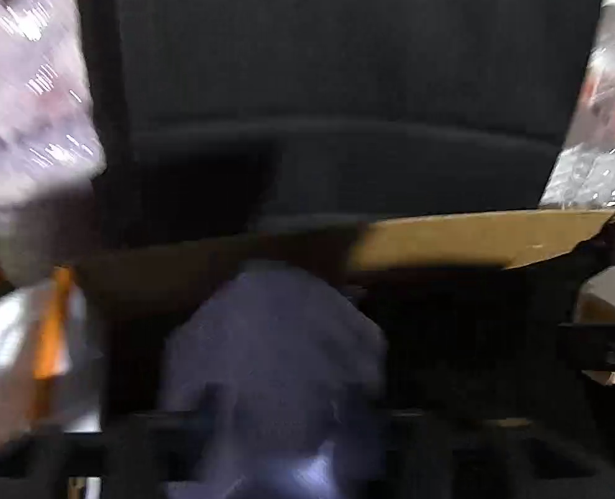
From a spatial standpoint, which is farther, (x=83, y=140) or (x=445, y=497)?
(x=83, y=140)

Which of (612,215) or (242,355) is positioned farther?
(612,215)

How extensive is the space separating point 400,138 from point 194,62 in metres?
0.117

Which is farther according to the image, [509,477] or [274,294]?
[274,294]

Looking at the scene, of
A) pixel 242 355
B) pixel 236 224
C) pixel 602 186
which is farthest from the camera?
pixel 602 186

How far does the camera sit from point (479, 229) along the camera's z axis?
230 mm

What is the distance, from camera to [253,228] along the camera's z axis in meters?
0.275

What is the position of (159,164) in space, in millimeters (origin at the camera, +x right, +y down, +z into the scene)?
(-80, -47, 241)

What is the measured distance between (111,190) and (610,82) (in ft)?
1.338

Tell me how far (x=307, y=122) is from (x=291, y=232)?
65 mm

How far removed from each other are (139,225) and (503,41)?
0.773 feet

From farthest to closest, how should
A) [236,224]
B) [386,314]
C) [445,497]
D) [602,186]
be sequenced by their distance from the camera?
[602,186], [236,224], [386,314], [445,497]

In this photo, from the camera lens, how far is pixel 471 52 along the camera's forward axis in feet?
0.714

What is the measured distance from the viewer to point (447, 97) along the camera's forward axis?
0.770 ft

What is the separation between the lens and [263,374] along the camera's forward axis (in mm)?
131

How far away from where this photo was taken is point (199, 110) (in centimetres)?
22.6

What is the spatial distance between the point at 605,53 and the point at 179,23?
35.4 cm

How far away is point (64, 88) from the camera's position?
21.2cm

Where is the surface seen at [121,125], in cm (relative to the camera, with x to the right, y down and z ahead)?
(-10.2, -7.0, 23.6)

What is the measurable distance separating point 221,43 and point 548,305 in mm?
225

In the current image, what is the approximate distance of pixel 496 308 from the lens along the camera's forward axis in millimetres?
237

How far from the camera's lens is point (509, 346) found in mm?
225

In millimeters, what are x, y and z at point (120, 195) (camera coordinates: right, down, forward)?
(-115, -34, 269)
